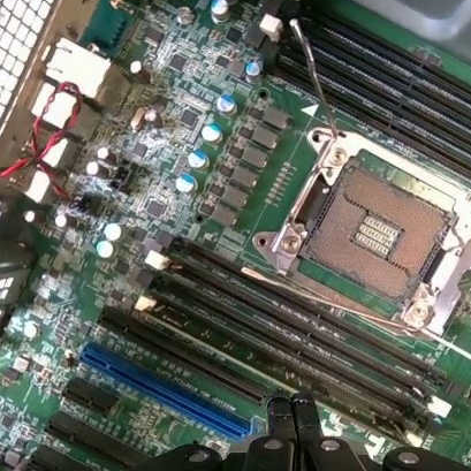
the empty processor socket seen at column 379, row 233 how wide
Give it in centimetres. Digits only.
5.7
If you stretched a string from the empty processor socket seen at column 379, row 233 straight to the motherboard seen at column 179, row 141, how long would it be in centimetres? Digits only.
10.6
